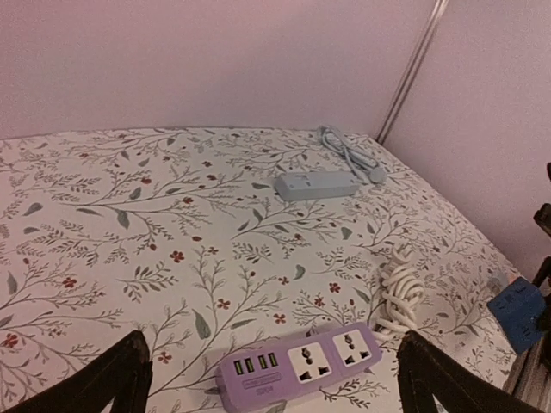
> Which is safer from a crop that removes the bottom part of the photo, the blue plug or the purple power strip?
The blue plug.
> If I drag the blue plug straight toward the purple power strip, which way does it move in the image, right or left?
Left.
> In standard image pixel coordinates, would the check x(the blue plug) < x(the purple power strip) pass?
No.
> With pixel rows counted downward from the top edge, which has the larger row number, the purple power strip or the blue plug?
The purple power strip.
